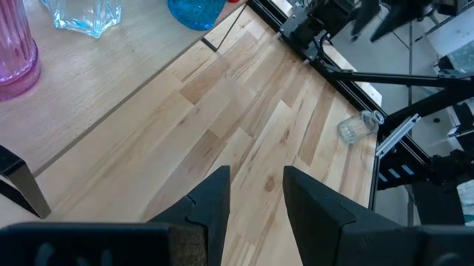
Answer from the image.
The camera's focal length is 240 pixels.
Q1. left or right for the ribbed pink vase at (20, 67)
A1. left

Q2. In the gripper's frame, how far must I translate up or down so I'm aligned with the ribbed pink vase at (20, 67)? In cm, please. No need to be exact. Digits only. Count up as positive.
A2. 4

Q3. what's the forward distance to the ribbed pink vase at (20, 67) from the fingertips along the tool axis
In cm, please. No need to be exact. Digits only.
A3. 7

